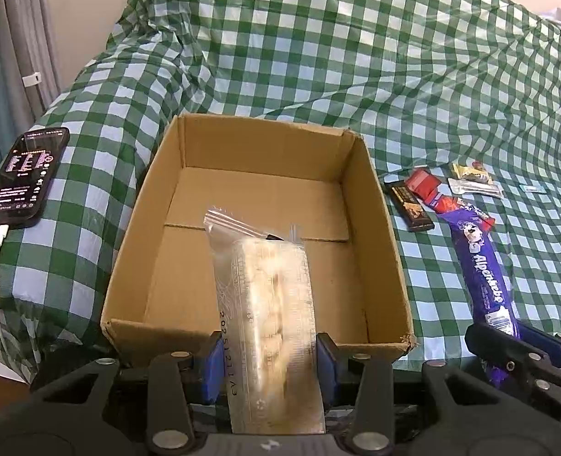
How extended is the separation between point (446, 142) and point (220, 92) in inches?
21.12

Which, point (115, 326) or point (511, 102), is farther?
point (511, 102)

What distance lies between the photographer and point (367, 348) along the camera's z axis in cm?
28.4

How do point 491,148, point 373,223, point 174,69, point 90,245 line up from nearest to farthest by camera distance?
point 90,245
point 373,223
point 174,69
point 491,148

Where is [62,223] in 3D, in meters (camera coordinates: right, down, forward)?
(-0.224, -0.009, 0.301)

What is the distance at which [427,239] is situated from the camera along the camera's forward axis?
22.13 inches

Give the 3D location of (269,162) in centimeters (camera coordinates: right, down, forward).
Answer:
(-1.8, -10.8, 55.8)

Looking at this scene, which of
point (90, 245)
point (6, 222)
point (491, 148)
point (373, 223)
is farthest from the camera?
point (491, 148)

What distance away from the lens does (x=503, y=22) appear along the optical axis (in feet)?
2.084

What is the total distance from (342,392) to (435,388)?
0.029m

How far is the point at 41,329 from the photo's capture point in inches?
10.57

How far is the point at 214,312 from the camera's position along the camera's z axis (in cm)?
37.9

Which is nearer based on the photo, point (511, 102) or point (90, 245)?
point (90, 245)

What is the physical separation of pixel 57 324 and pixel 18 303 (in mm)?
47

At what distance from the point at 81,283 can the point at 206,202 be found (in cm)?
24.7

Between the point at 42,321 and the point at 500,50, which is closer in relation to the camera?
the point at 42,321

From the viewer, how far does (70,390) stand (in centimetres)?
7.1

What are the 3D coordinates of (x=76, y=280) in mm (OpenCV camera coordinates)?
(-201, 48, 292)

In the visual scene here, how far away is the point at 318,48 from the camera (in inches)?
27.77

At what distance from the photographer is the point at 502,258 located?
1.816ft

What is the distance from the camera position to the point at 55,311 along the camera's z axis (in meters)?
0.263

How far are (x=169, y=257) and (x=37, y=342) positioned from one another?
204 mm

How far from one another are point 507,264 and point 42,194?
72.8 centimetres
